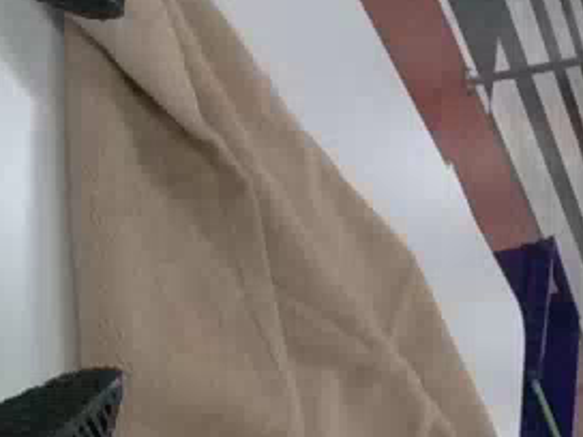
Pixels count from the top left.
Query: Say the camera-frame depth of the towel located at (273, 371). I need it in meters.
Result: That's 0.426 meters.
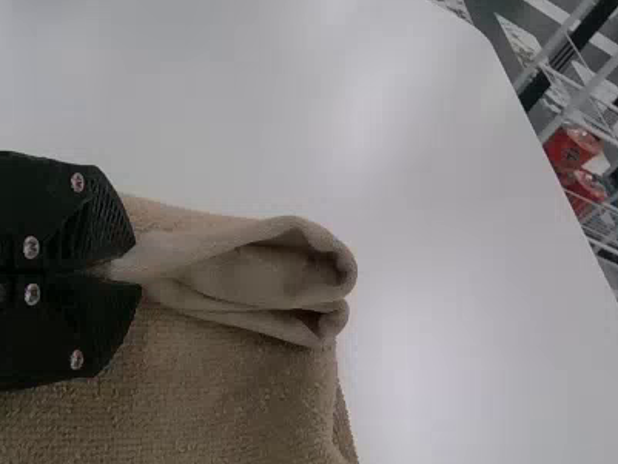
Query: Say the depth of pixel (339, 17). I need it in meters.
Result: That's 0.676 meters.
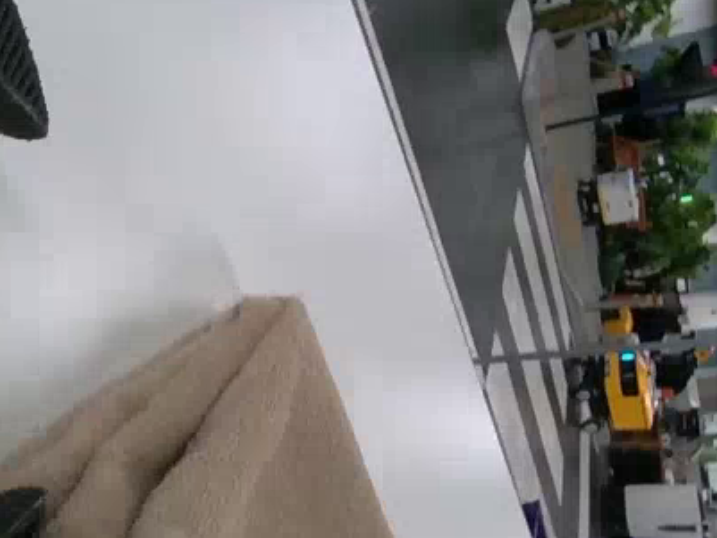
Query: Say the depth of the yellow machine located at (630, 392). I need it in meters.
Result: That's 7.072 meters.
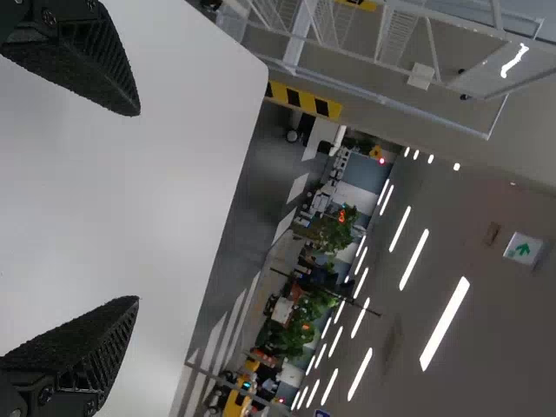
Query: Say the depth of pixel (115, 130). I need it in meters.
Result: That's 0.282 meters.
